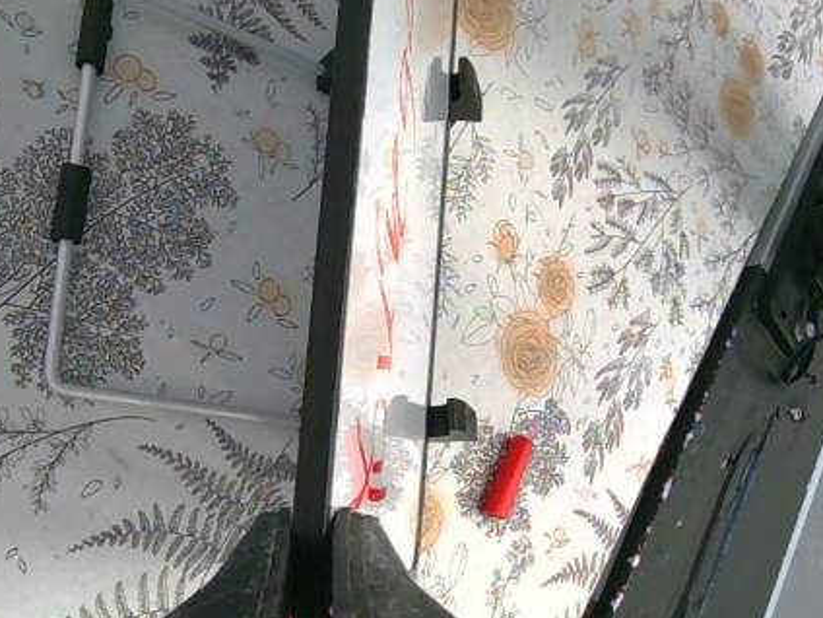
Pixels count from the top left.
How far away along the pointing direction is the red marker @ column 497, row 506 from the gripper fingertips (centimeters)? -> The red marker @ column 497, row 506 is 14 centimeters ahead.
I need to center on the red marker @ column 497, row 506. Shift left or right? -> Right!
